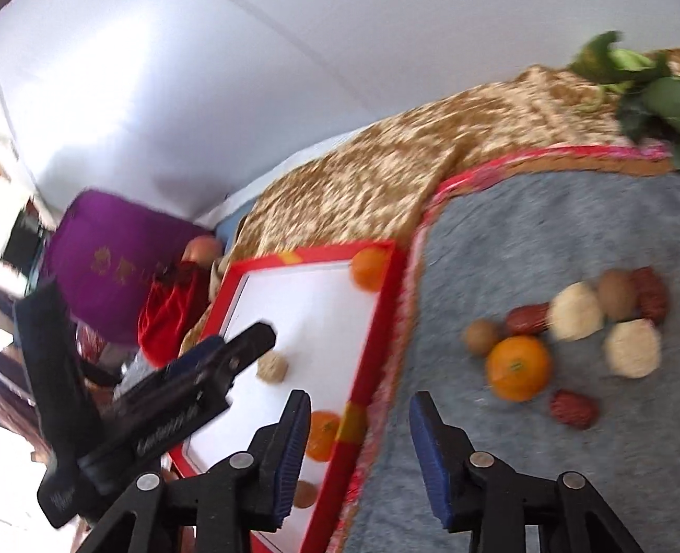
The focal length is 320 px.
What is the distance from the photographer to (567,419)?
0.373 feet

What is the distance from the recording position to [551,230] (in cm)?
15.6

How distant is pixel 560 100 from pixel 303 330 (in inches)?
12.14

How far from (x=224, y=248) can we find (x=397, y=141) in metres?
0.398

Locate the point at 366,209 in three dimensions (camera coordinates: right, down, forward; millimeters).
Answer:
(24, -63, 295)

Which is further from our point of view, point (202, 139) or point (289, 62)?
point (202, 139)

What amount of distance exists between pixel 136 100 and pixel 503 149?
0.545 metres

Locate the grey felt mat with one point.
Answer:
(671, 497)

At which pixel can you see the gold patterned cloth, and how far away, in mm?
(390,166), 295 mm

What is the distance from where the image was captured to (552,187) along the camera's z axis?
0.526ft

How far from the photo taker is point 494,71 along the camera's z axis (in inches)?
9.62

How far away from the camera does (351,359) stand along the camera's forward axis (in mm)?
235

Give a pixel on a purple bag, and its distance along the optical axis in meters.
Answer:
(112, 271), 0.465 meters

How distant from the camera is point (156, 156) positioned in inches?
22.53

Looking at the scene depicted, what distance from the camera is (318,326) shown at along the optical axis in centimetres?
27.6

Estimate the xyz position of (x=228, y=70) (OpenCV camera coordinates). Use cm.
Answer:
(-14.4, -26.9, 33.4)

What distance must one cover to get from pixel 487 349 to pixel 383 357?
70mm

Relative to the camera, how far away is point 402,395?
189mm

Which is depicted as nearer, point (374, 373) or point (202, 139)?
point (374, 373)

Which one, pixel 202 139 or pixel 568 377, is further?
pixel 202 139

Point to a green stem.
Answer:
[518, 368]
